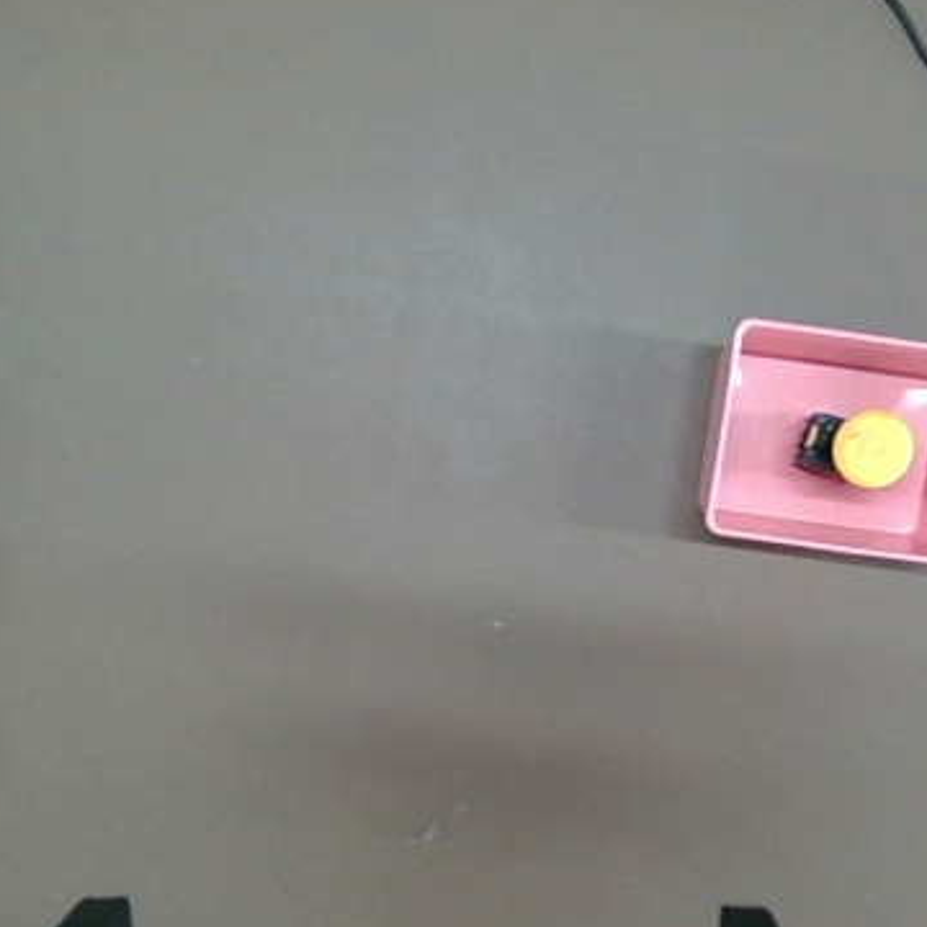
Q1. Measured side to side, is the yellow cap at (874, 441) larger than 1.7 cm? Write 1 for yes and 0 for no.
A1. 1

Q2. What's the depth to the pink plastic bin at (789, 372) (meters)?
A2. That's 0.566 m.

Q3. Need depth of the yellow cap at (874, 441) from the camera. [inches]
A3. It's about 19.3 in away.

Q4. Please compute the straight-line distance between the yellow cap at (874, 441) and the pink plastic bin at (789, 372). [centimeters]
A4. Approximately 9.2 cm.

